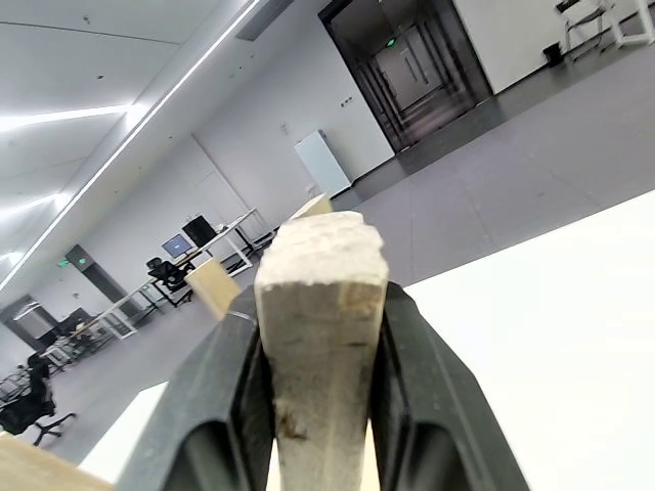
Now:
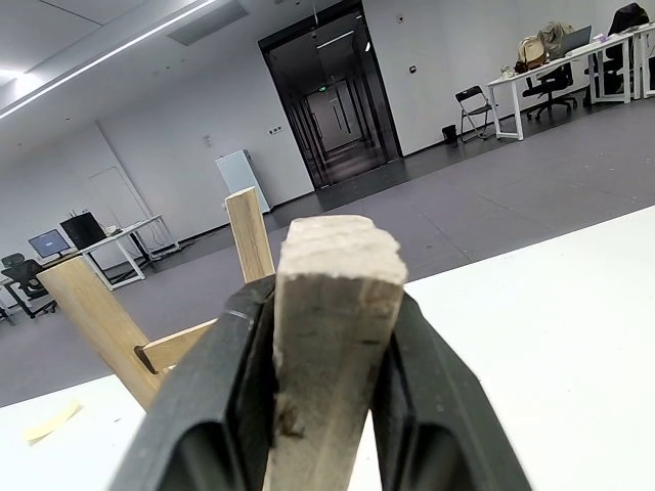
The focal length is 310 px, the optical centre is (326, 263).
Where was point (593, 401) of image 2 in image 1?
out of view
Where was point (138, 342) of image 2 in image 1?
hidden
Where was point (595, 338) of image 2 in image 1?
out of view
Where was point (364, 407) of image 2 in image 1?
on the gripper
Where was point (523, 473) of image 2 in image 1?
on the gripper
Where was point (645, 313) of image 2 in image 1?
out of view
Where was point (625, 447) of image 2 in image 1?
out of view
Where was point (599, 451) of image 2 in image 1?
out of view
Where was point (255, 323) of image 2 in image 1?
on the gripper
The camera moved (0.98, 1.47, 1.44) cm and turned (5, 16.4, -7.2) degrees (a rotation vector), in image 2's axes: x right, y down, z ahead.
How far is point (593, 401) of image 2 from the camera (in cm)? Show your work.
Match in image 1: out of view, so can't triangulate
Depth ≈ 21.9 cm
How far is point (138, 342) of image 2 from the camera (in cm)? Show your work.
Match in image 1: hidden, so can't triangulate
Depth ≈ 27.3 cm
